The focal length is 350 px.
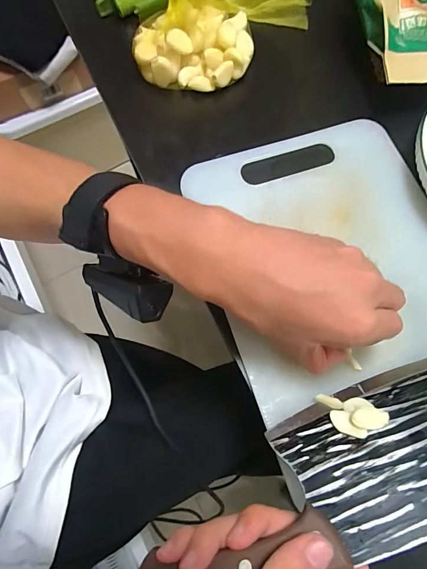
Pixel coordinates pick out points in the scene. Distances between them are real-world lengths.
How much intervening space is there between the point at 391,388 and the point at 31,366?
38.0cm

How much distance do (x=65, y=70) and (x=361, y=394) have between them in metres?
1.028

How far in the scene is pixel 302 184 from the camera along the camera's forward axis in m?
0.317

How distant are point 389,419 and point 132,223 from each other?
0.664ft

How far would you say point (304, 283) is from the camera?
18.9cm

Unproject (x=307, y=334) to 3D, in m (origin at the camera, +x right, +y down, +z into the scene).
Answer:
(0.055, 0.030, 0.198)

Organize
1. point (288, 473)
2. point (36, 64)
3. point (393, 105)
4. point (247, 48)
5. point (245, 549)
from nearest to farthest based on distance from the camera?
1. point (245, 549)
2. point (288, 473)
3. point (393, 105)
4. point (247, 48)
5. point (36, 64)

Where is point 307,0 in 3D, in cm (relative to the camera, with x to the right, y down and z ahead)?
(10.4, -30.4, 39.2)

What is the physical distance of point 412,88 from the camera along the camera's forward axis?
31.6 cm

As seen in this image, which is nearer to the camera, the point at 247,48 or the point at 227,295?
the point at 227,295

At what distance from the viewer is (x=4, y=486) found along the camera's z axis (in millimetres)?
353

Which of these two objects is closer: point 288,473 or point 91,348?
point 288,473

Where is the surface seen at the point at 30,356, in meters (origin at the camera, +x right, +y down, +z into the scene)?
(-0.209, 0.086, 0.420)

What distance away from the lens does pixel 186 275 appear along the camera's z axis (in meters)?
0.204

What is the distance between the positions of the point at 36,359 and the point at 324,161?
1.240ft

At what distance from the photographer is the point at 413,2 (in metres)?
0.325

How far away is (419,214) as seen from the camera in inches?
11.64

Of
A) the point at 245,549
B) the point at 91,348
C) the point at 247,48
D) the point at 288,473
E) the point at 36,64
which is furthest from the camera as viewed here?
the point at 36,64

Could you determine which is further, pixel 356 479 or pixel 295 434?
pixel 295 434

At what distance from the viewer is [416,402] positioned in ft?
0.716

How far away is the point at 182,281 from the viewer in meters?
0.207

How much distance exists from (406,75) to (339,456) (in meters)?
0.325
